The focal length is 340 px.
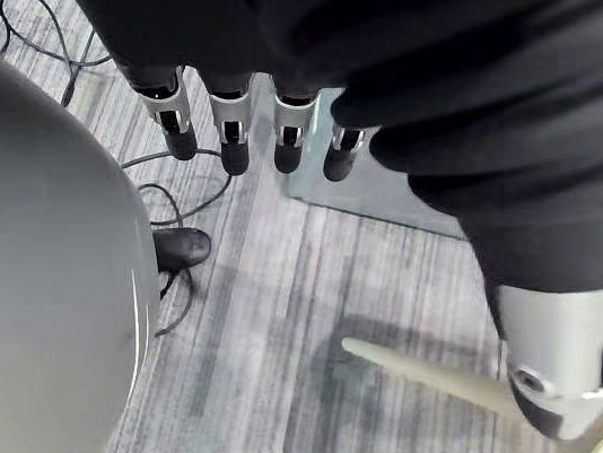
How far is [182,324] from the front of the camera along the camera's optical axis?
543mm

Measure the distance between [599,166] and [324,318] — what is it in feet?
1.824

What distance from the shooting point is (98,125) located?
22.52 inches

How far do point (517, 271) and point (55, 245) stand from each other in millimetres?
131

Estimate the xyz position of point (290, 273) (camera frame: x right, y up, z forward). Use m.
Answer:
(-0.019, -0.083, 0.592)

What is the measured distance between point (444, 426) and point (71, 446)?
25.97 inches

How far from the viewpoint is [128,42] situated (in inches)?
2.99

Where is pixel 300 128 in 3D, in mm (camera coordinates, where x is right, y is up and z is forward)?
(0, 45, 156)

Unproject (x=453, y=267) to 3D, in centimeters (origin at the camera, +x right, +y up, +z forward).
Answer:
(29.2, -7.9, 66.6)

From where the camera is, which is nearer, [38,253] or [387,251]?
[38,253]

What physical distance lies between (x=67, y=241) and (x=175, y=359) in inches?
19.47

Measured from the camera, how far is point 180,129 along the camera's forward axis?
0.558 feet

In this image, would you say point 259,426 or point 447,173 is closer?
point 447,173

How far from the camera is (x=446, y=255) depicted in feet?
2.186

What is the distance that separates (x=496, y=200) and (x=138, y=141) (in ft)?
2.008

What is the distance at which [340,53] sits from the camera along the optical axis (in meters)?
0.066

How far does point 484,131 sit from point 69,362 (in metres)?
0.124

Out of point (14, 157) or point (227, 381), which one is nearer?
point (14, 157)

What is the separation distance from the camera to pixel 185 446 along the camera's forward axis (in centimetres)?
52.1

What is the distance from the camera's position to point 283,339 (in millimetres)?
574

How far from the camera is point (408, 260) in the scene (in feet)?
2.118
